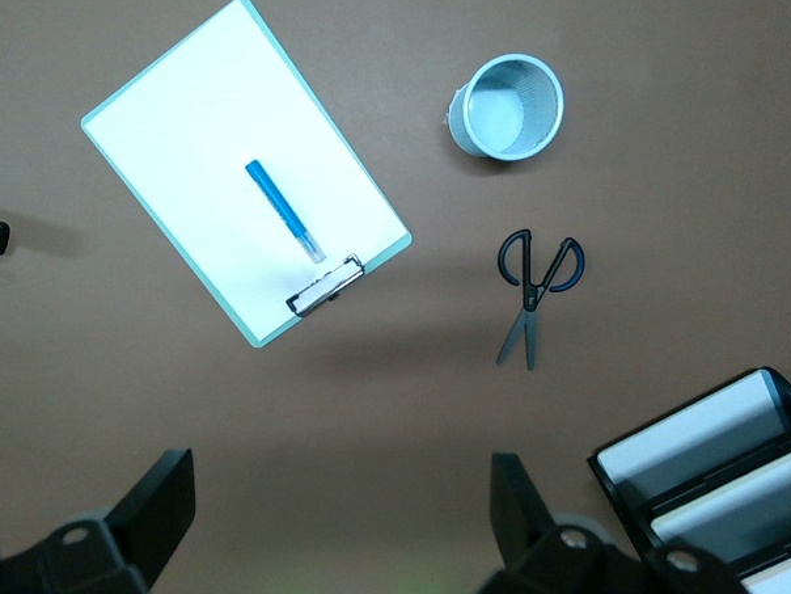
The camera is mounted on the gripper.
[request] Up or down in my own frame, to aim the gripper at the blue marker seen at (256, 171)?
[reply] up
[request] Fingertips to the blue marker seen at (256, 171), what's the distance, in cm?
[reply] 42.6
